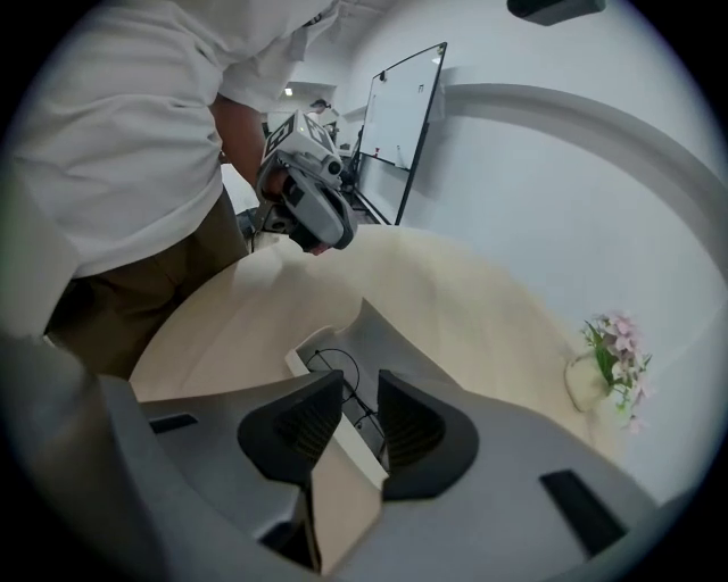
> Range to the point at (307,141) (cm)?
15.5 centimetres
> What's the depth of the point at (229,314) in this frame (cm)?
19.1 centimetres
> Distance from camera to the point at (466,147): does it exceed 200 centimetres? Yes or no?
no
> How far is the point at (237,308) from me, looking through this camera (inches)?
7.9 inches
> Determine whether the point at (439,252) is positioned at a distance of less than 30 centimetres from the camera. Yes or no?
no
